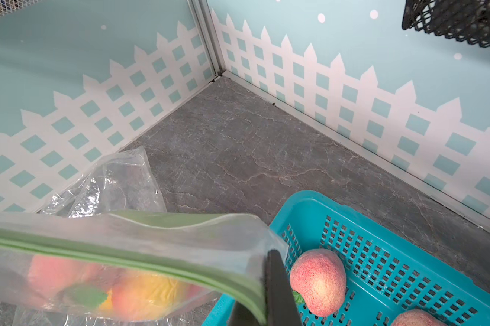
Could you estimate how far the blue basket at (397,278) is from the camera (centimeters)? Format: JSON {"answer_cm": 30.1}
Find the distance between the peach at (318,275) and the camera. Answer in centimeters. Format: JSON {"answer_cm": 30.7}
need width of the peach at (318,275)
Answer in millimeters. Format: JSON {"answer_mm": 63}
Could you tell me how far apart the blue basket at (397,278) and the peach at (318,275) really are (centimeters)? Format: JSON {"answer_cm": 9.4}
